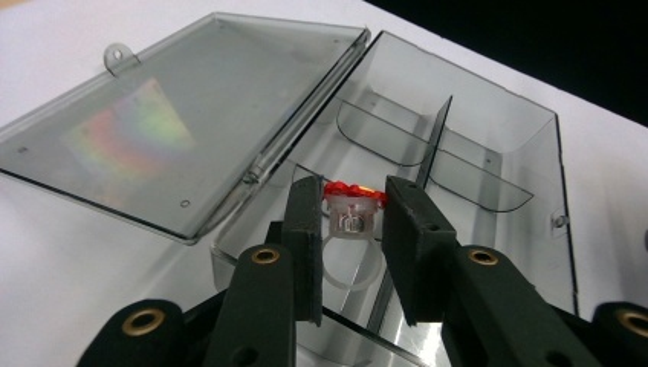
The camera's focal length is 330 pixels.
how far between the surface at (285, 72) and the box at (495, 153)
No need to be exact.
about 16 centimetres

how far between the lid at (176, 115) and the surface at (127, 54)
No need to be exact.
about 5 centimetres

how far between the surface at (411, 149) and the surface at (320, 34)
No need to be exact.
about 11 centimetres

